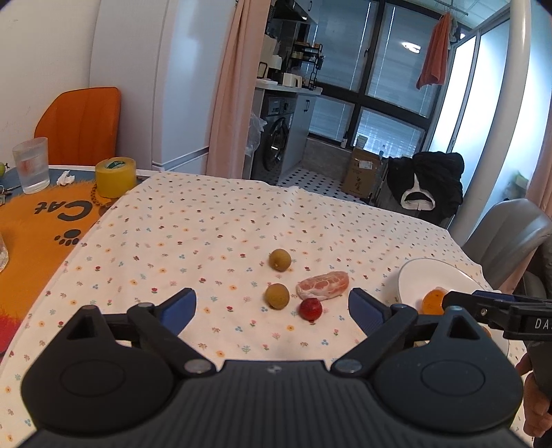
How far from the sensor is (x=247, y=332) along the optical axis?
9.24 inches

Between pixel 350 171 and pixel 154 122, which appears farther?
pixel 350 171

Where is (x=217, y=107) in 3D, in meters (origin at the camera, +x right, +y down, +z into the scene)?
(-0.255, -0.557, 1.044)

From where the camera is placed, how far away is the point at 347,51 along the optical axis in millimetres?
2178

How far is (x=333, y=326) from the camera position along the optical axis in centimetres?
25.9

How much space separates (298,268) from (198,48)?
0.917 m

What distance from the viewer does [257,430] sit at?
3.7 centimetres

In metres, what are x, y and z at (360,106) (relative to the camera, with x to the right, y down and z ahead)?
(0.917, -1.320, 2.392)

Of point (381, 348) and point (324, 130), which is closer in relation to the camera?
point (381, 348)

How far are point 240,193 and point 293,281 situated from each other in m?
0.227

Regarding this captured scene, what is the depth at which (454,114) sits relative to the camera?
1.499 m

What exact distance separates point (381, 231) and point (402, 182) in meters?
0.810

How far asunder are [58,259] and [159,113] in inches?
27.73

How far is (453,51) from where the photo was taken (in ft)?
4.810

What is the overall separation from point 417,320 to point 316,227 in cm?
33.6

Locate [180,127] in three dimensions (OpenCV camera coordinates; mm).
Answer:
(-364, -403, 902)

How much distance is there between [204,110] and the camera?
3.263ft

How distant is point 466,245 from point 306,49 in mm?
2410

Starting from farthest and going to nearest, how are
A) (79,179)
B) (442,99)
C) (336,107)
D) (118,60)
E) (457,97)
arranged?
(336,107) → (442,99) → (457,97) → (118,60) → (79,179)

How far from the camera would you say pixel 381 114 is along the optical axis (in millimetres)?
2359

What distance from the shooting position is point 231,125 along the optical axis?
113.2 cm

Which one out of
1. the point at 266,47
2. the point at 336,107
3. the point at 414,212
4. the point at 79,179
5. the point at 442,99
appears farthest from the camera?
the point at 336,107
